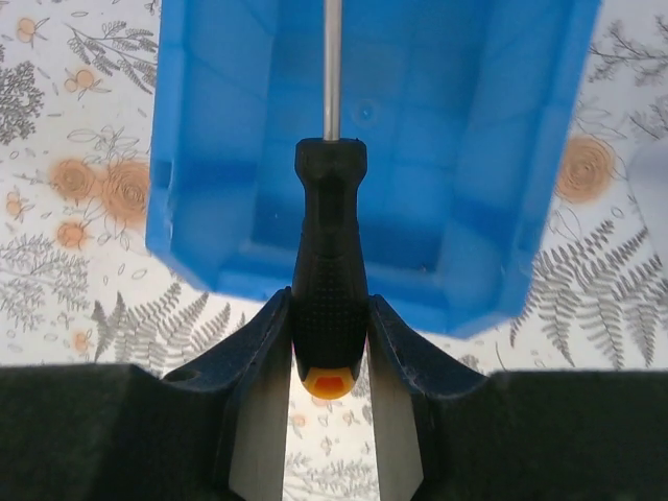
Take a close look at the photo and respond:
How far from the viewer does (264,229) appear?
27.3cm

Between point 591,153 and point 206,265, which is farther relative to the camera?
point 591,153

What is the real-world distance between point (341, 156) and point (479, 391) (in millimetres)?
89

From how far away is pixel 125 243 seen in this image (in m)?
0.287

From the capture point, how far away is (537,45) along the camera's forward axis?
162 mm

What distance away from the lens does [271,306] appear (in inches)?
4.94

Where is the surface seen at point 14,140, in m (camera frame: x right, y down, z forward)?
(-0.221, -0.075, 0.279)

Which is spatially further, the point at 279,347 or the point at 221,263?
the point at 221,263

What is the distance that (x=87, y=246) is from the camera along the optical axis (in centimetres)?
29.0

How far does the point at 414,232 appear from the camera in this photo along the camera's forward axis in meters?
0.265

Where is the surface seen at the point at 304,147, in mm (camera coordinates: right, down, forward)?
(-9, -29, 118)

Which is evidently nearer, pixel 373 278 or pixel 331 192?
pixel 331 192

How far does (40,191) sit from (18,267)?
2.41 inches

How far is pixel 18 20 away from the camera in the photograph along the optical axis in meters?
0.264

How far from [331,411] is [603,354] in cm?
19.0

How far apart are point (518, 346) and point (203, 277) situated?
0.683ft

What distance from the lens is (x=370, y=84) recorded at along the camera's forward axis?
25.1cm

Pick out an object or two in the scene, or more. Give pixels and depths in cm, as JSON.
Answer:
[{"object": "open blue bin", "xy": [470, 157], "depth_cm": 23.8}, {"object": "screwdriver", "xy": [331, 252], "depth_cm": 12.4}]
